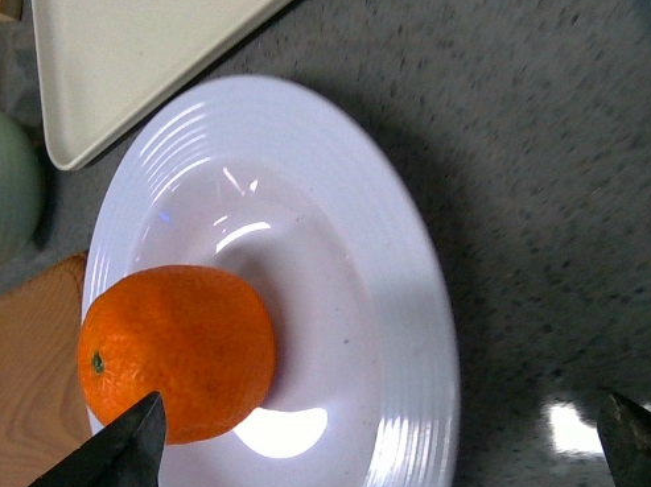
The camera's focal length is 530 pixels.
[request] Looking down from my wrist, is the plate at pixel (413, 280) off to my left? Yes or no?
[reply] No.
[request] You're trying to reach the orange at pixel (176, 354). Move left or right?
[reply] Left.
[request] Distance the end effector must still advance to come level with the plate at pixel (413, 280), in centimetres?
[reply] ~5.7 cm.
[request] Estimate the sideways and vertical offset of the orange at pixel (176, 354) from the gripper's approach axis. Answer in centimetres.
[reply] 5.9 cm left, 3.9 cm down.
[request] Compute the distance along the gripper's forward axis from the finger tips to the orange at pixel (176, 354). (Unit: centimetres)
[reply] ~6.6 cm.
